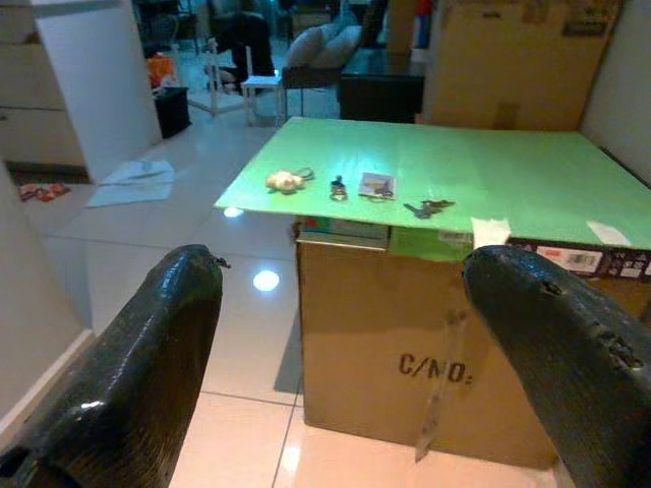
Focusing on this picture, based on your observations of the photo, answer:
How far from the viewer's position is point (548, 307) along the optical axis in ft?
0.240

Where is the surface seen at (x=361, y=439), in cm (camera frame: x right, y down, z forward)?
(7.8, 42.1, 87.3)

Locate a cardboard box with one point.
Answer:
(427, 356)

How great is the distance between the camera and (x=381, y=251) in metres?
0.591

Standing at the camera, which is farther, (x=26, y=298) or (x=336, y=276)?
(x=26, y=298)

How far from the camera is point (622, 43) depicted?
736 millimetres

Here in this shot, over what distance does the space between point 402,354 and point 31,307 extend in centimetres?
77.2

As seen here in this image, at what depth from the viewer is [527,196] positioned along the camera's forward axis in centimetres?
57.6

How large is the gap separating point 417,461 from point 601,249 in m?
0.585

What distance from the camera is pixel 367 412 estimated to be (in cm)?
81.8

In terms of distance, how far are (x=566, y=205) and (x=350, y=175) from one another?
0.983 ft

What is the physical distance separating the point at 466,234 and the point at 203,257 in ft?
1.441

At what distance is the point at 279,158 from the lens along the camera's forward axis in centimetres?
69.0

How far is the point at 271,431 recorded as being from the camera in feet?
2.910

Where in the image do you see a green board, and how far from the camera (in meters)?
[487, 173], 0.645 meters

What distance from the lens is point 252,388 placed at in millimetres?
968

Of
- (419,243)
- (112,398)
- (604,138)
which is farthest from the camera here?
(604,138)

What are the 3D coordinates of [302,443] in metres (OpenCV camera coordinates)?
(-0.046, 0.427, 0.867)

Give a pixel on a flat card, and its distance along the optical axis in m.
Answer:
[377,185], 0.593 m

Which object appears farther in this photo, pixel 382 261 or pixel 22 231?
pixel 22 231
